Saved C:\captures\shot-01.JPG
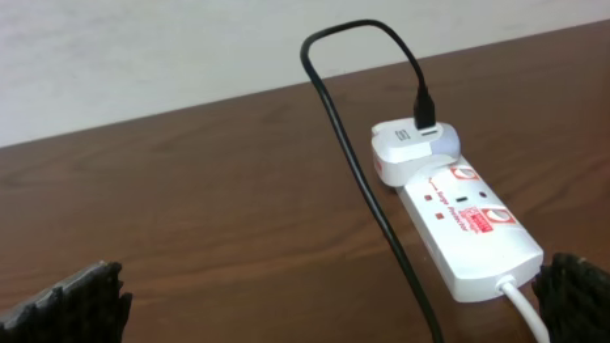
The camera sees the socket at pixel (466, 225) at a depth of 29.3cm.
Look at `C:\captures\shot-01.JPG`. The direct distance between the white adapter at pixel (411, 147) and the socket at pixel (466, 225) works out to 7.4cm.
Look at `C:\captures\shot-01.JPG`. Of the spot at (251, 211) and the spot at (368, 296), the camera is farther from the spot at (251, 211).
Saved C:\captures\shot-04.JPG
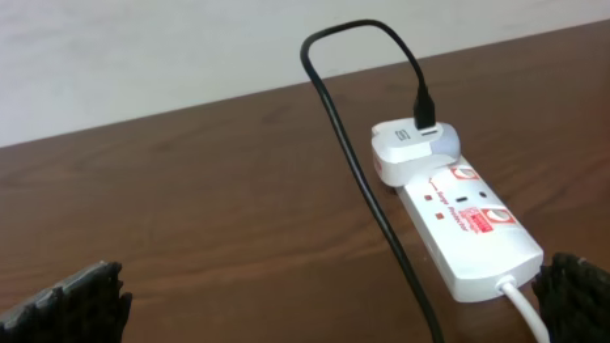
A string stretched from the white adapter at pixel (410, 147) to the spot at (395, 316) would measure 12.8cm.
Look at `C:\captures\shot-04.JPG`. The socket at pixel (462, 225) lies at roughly 29.4cm from the camera.
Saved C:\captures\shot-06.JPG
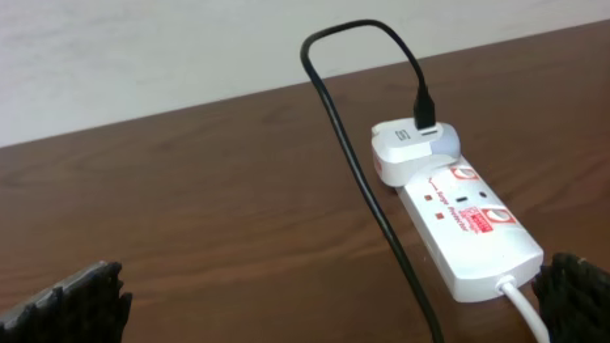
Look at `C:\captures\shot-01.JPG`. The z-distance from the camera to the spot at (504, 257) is 26.6cm.
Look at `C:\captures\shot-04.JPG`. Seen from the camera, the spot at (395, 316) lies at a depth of 27.5cm.
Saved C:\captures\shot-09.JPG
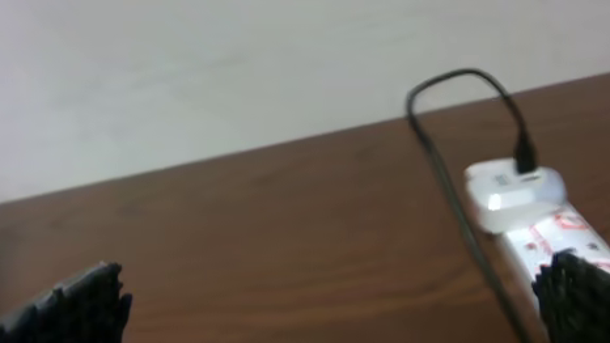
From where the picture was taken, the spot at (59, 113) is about 64.8cm away.
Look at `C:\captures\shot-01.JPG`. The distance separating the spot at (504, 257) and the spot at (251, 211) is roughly 21.6cm.
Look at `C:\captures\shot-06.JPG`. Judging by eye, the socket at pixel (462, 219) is 29.9cm from the camera.
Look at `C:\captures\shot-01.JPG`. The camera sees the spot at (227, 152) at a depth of 48.8cm.
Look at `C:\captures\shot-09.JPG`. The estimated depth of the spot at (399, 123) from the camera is 59.8cm.
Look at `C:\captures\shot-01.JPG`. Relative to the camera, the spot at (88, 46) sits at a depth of 55.7cm.
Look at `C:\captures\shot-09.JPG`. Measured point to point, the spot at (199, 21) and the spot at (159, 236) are 28.7cm apart.
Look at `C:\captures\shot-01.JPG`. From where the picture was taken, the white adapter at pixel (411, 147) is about 33.2cm away.
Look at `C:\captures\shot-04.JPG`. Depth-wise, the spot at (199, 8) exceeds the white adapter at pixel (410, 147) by 21.6cm.
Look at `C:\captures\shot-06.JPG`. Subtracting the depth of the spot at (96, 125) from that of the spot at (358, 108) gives -9.7cm.
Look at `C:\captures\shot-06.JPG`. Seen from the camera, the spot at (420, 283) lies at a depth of 28.8cm.
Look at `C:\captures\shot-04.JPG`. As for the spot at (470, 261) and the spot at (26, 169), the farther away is the spot at (26, 169).
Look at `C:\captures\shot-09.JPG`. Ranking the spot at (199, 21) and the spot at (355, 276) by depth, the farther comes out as the spot at (199, 21).
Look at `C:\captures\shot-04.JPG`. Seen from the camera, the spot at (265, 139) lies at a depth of 49.8cm.
